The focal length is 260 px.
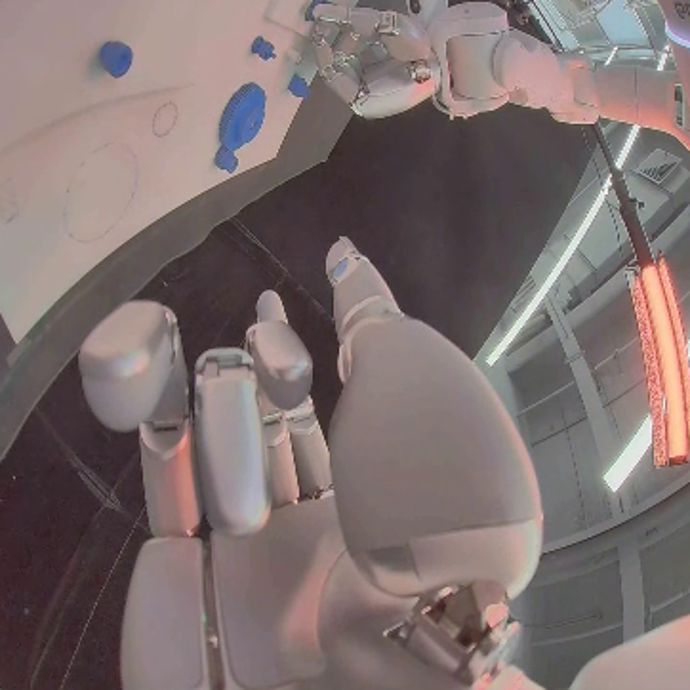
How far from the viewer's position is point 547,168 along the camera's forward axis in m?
0.94

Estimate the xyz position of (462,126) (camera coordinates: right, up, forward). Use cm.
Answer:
(50.6, 75.3, 88.8)

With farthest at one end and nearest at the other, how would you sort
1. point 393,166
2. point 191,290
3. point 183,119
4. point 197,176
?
1. point 393,166
2. point 191,290
3. point 197,176
4. point 183,119

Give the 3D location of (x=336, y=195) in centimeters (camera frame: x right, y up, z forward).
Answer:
(-3.4, 49.2, 98.5)

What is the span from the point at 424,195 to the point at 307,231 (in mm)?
513

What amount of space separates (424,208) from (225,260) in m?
0.82

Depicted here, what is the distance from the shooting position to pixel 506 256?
3.647 feet

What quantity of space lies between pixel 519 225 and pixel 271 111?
4.147ft

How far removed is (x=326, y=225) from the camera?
3.368 ft

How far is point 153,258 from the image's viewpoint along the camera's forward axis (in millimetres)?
235

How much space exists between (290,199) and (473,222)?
0.82m

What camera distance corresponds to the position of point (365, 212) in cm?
102.1

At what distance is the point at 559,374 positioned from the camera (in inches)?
87.75

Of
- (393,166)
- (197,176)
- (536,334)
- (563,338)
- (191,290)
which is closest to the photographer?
(197,176)

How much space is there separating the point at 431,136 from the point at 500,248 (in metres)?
0.55

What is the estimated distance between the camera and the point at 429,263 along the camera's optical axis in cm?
111.9

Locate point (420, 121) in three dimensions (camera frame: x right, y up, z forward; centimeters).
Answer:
(31.2, 74.1, 88.3)

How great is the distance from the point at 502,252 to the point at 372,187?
0.69 m

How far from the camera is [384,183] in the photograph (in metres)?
0.98

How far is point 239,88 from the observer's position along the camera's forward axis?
18.4cm

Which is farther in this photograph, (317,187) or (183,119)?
(317,187)

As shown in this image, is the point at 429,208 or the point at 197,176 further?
the point at 429,208
